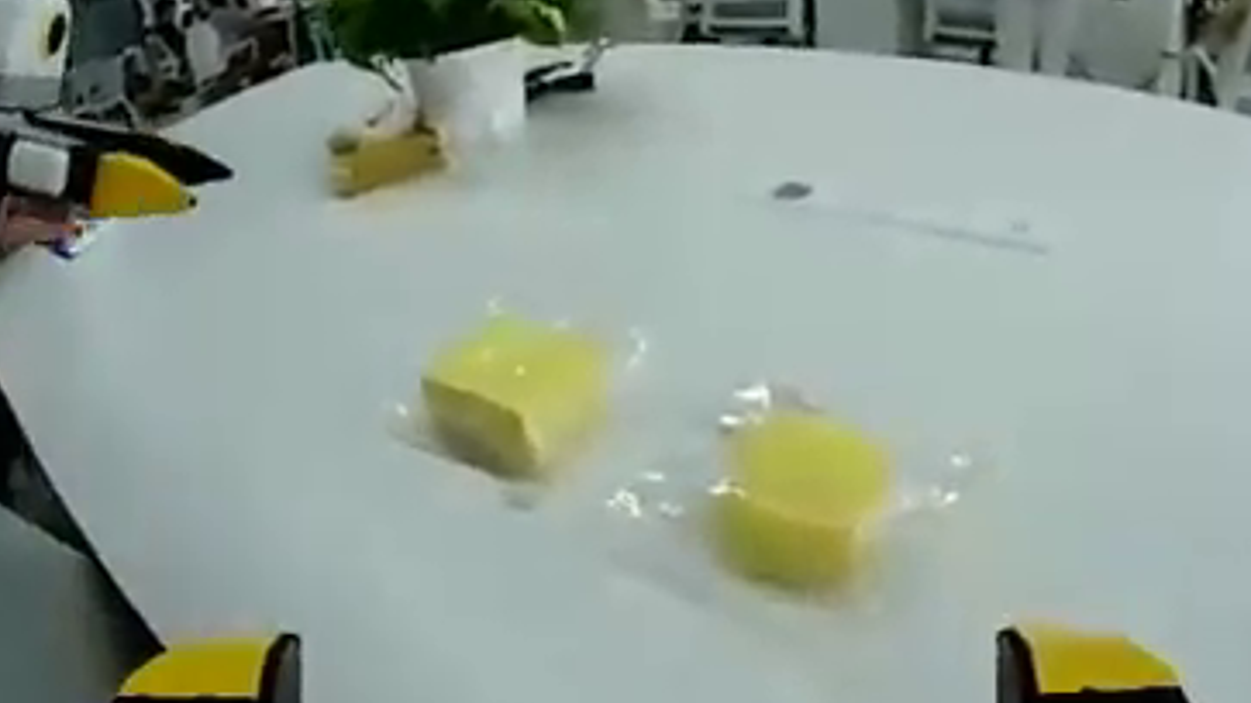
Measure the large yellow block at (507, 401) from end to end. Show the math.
Actual size ≈ 10.3 cm
Edges: (453, 451), (580, 334)
Apparent size = sqrt((580 - 453)^2 + (451 - 334)^2) = 173 px
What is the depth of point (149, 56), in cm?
478.2
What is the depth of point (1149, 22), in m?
2.34
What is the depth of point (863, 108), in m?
0.85
